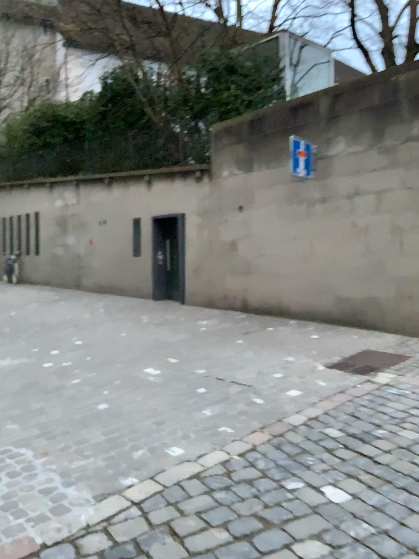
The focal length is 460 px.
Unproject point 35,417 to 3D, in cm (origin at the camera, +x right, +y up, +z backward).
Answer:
(-131, -109, -351)

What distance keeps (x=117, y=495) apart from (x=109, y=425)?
92cm

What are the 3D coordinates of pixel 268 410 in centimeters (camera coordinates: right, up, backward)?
(45, -104, -352)

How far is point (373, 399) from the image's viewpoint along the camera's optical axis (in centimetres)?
368

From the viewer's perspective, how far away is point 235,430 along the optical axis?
125 inches

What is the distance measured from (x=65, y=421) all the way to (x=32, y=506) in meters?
1.09

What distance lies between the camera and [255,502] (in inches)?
91.3

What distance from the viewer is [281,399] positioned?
12.3ft

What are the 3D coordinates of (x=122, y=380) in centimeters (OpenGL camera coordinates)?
(-81, -100, -436)

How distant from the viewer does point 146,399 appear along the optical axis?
150 inches

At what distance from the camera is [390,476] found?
253cm

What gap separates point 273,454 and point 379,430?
2.67ft

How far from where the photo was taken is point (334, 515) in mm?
2197

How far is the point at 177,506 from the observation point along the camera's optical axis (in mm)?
2289

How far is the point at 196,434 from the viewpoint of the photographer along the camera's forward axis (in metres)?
3.11
